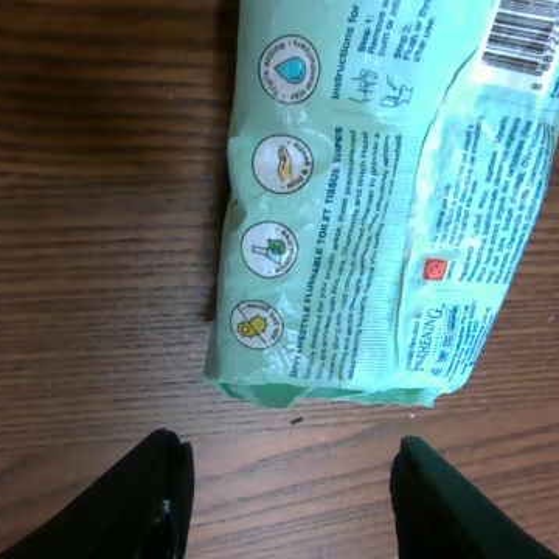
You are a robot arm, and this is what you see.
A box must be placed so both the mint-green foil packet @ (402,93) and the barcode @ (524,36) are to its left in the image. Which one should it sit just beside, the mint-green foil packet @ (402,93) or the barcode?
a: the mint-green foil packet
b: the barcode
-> b
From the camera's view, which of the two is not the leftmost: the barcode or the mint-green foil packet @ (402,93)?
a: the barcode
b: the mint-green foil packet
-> a
